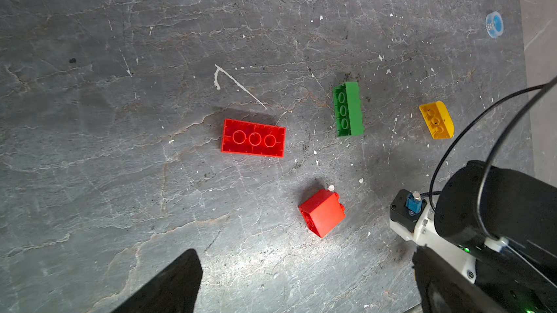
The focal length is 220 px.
Prompt: What's the straight-line gap from fingertip to the round-topped yellow brick at (x=436, y=119)?
(A) 674 millimetres
(B) 358 millimetres
Response: (B)

Prompt: Relative to where the hand is now, is the small red brick at (x=322, y=213) left or right?
(A) left
(B) right
Response: (B)

Prompt: the long red brick at (x=253, y=137) less than 110 millimetres from the end effector fingertips
(A) Yes
(B) No
Response: (B)

Prompt: How far forward until the jaws are level with the green brick at (x=348, y=109)?
(A) 422 millimetres
(B) 197 millimetres
Response: (B)

